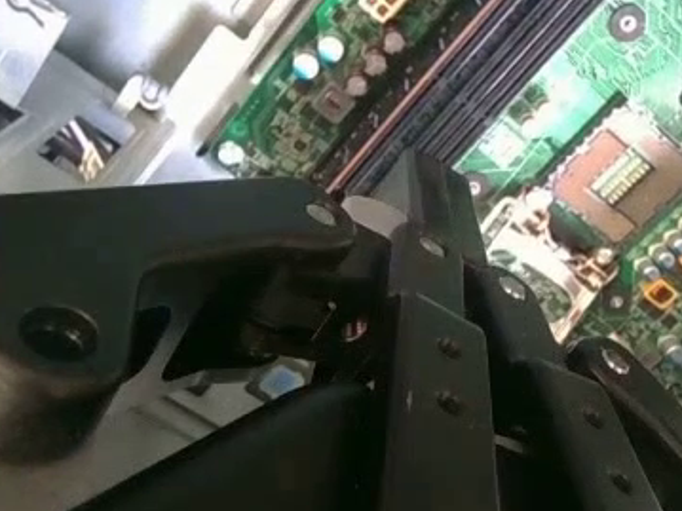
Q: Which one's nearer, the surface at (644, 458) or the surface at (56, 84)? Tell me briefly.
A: The surface at (644, 458).
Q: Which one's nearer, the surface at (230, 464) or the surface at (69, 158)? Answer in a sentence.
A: The surface at (230, 464) is the nearer one.
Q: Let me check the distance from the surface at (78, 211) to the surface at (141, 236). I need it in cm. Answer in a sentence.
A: That's roughly 0.7 cm.
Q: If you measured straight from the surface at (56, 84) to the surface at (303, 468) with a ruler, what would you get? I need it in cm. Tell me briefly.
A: Around 19.7 cm, point to point.
